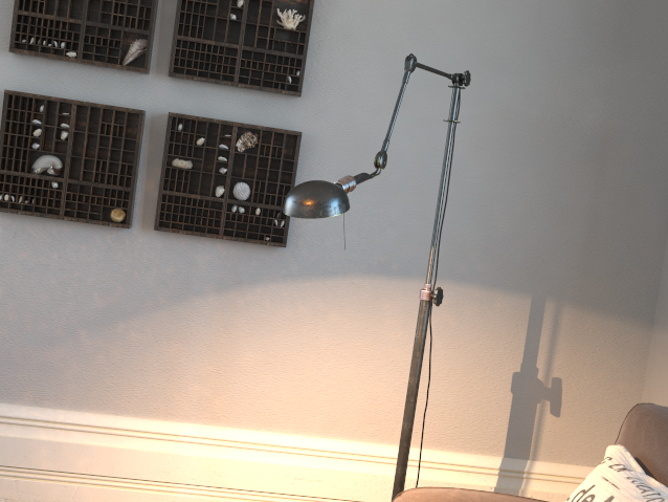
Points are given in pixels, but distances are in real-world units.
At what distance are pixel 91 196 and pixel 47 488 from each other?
1.04 m

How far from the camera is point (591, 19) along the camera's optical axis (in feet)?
11.3

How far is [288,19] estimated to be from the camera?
3261mm

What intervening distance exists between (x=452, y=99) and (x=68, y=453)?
1.84 meters

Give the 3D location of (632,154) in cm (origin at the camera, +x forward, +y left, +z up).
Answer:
(348, -113, 36)

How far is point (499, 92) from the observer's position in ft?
11.2

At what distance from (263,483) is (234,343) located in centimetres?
52

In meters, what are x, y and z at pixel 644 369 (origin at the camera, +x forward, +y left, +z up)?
(3.54, -1.19, -0.45)

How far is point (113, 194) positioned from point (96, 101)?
33 centimetres

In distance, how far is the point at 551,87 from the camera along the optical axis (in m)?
3.43

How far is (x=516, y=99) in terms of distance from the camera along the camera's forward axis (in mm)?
3420

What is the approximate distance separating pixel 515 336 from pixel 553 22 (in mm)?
1175

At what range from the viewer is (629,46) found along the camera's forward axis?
3452 millimetres

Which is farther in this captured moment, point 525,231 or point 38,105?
point 525,231

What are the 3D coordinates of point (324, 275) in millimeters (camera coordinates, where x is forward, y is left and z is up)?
(3388, 36, -88)

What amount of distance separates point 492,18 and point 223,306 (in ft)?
4.72

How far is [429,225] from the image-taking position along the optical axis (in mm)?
3417

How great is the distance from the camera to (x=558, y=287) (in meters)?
3.48

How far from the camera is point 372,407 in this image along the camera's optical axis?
3439 mm

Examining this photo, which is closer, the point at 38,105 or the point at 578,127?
the point at 38,105

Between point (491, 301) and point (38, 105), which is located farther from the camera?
point (491, 301)
